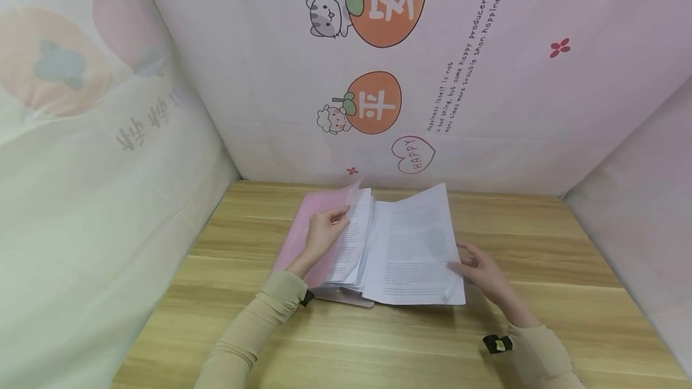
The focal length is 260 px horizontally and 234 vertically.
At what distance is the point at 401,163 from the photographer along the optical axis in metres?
0.700

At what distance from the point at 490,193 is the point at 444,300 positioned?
1.509 feet

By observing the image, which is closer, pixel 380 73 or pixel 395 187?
pixel 380 73

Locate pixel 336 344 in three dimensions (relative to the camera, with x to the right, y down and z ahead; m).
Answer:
(-0.005, 0.325, 0.499)

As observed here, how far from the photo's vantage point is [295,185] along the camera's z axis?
0.821 m

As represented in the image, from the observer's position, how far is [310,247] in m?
0.474

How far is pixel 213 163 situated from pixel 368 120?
459 mm

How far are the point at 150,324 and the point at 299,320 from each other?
0.967ft

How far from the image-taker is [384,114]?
59.6 cm

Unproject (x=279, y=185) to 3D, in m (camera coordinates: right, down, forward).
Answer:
(-0.194, -0.031, 0.826)

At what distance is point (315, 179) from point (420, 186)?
315 millimetres

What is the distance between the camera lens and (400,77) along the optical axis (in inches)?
20.58

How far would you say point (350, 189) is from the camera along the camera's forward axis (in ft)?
2.290

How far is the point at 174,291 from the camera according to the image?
1.882ft

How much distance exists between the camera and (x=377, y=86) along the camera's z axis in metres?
0.546

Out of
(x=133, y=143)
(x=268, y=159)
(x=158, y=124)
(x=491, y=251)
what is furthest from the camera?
(x=268, y=159)

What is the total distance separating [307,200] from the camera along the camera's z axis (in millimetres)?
740

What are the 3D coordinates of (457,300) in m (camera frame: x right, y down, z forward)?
(0.211, 0.213, 0.459)

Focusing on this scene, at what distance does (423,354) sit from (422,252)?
0.693 feet

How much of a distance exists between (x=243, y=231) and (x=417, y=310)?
47.2 centimetres

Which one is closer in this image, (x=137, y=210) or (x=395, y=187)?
(x=137, y=210)

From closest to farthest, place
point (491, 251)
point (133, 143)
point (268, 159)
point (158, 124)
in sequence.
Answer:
1. point (133, 143)
2. point (158, 124)
3. point (491, 251)
4. point (268, 159)
